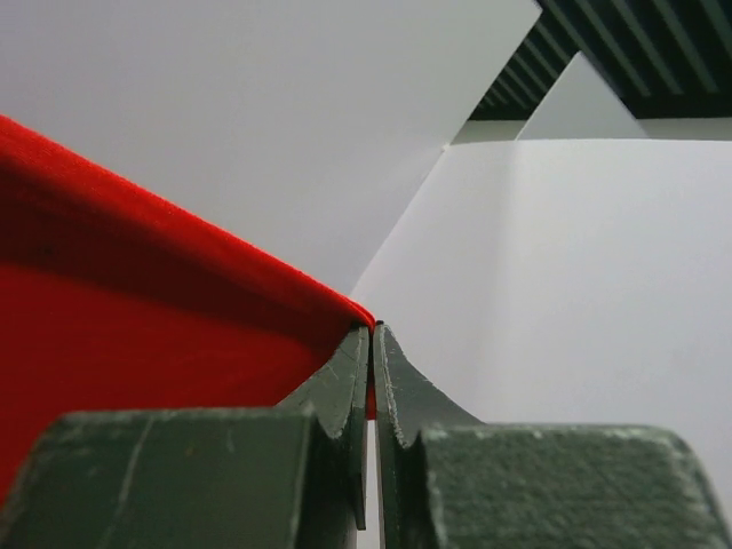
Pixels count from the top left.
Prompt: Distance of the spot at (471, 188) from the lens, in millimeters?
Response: The depth is 692mm.

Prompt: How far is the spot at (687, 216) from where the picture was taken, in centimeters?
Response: About 43cm from the camera.

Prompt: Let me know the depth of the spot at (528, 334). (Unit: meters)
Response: Roughly 0.50m from the viewpoint.

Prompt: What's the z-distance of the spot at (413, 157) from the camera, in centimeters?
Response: It's 77cm away.

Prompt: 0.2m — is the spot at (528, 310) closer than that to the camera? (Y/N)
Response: N

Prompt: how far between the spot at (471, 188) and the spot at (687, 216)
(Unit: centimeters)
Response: I get 31cm.

